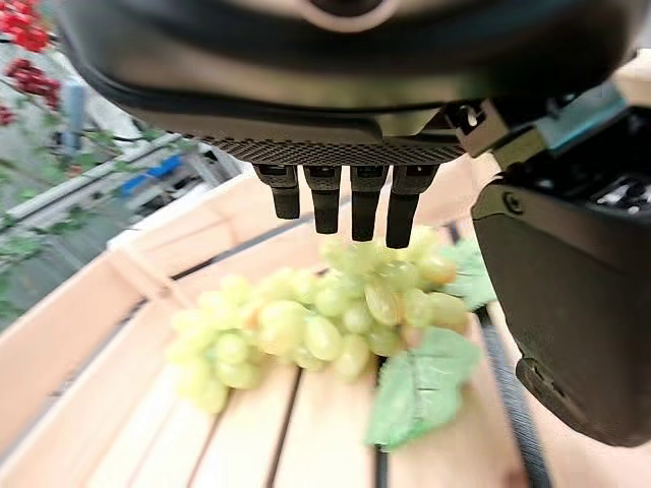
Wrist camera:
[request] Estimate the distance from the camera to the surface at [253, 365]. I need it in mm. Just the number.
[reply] 220
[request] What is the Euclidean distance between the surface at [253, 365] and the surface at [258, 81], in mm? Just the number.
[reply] 206
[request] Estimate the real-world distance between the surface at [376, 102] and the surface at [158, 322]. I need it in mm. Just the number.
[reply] 372
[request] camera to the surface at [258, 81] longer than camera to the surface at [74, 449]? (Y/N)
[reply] N
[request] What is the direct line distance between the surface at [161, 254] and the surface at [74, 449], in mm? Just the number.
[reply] 198
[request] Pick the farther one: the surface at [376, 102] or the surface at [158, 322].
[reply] surface at [158, 322]
